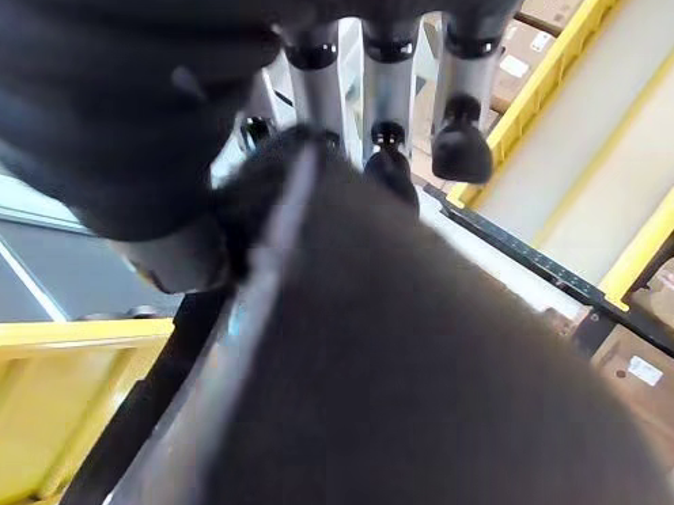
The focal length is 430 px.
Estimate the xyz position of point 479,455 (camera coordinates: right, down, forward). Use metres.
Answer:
(0.020, 0.029, 0.061)

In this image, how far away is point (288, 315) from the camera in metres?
0.073

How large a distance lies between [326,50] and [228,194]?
3.23 inches

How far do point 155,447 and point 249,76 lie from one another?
0.071 metres

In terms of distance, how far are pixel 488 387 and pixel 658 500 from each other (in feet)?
0.101

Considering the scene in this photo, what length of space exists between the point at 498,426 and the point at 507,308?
0.023 metres

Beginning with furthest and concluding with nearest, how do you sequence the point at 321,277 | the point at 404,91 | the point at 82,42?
1. the point at 404,91
2. the point at 321,277
3. the point at 82,42

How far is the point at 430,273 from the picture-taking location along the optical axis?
8.0cm

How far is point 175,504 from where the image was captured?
0.064 metres

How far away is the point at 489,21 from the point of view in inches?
3.71

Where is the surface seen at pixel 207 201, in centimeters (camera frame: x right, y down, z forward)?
(-2.3, -0.9, 7.6)

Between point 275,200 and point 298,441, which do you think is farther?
point 275,200

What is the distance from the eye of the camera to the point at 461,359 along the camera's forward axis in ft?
0.228

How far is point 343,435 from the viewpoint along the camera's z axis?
0.062 meters

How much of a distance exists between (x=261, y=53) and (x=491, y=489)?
71 millimetres

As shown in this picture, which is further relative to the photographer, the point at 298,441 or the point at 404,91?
the point at 404,91

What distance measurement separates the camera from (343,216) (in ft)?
0.284

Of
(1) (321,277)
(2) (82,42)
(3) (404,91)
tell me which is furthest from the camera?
(3) (404,91)

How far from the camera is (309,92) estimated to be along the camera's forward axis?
158 millimetres

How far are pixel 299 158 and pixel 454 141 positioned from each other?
0.164 feet

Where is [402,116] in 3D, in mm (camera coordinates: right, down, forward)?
(24, -50, 154)

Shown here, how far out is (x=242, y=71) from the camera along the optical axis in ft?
0.206

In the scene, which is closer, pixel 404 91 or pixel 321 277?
pixel 321 277
